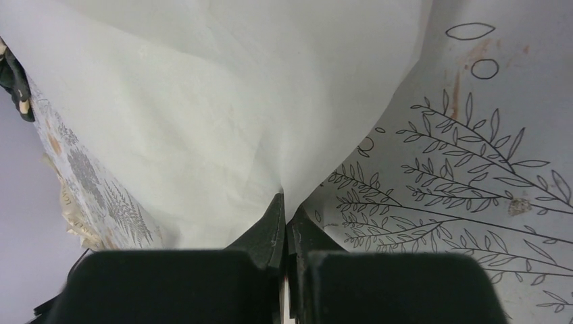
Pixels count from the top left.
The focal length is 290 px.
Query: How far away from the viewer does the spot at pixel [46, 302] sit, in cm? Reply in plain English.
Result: In this image, the depth of the spot at pixel [46, 302] is roughly 74.3 centimetres.
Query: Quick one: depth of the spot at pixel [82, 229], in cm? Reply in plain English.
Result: Relative to the camera, the spot at pixel [82, 229] sits at a depth of 61.8 centimetres.
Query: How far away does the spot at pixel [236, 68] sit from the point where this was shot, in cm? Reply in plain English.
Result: The estimated depth of the spot at pixel [236, 68] from the camera is 14.6 centimetres.
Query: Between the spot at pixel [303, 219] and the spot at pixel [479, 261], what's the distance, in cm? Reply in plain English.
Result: The spot at pixel [303, 219] and the spot at pixel [479, 261] are 6.3 centimetres apart.
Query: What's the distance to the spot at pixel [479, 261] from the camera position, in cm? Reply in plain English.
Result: Relative to the camera, the spot at pixel [479, 261] sits at a depth of 10.0 centimetres.
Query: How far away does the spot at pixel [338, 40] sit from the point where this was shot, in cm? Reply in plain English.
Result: The range from the camera to the spot at pixel [338, 40] is 10.6 centimetres.
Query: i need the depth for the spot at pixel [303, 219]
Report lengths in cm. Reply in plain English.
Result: The distance from the camera to the spot at pixel [303, 219] is 10.5 centimetres.
